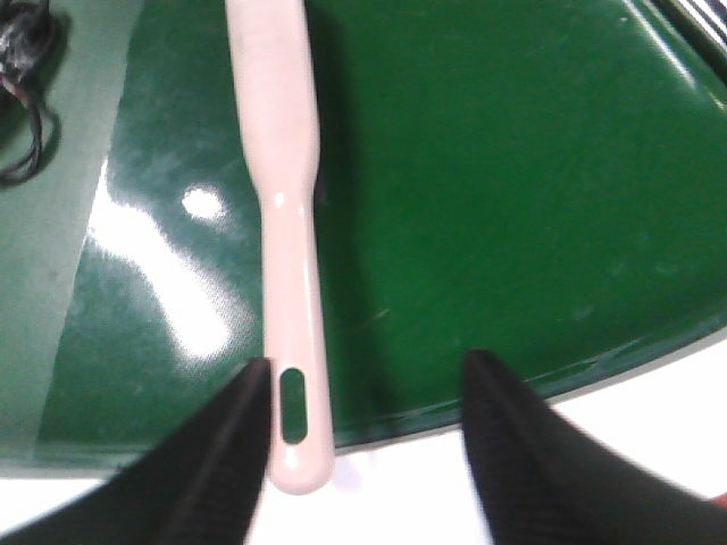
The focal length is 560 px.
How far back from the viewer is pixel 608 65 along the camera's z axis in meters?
0.348

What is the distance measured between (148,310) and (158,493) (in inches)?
9.94

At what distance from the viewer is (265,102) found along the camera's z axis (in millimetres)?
276

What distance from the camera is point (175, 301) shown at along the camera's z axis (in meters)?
0.303

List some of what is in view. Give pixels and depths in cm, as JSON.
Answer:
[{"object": "broom", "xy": [281, 149], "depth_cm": 26.7}]

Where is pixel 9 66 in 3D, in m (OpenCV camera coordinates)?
(-0.208, -0.108, 0.329)

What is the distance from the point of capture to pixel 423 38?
0.352 m

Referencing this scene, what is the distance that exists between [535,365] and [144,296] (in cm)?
21.1

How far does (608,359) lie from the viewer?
28.4cm

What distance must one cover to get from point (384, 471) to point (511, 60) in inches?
9.85

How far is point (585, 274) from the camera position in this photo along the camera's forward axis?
31.3 centimetres

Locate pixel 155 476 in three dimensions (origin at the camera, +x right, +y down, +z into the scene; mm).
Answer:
(-27, 28, 71)

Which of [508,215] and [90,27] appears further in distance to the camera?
[90,27]

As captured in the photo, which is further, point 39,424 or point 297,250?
point 39,424

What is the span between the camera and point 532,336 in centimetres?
30.2

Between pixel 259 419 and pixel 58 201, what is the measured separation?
0.263m

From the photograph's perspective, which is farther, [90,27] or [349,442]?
[90,27]

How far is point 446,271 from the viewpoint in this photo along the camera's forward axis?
1.022 ft
